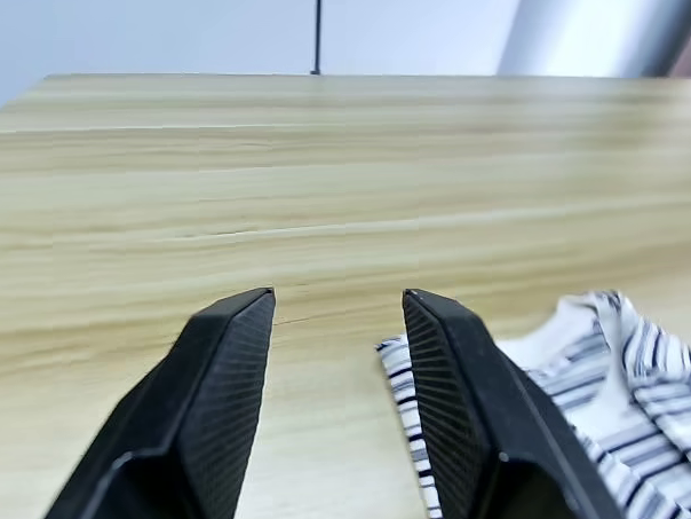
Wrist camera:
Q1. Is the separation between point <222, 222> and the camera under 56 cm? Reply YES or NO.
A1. YES

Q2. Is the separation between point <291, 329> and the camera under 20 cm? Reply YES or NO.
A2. NO

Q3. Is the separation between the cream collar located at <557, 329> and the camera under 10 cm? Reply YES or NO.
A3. NO

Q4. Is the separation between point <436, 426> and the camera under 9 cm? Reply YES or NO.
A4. YES

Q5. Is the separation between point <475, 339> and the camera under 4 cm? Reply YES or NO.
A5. NO

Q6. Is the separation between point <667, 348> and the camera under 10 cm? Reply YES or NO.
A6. NO

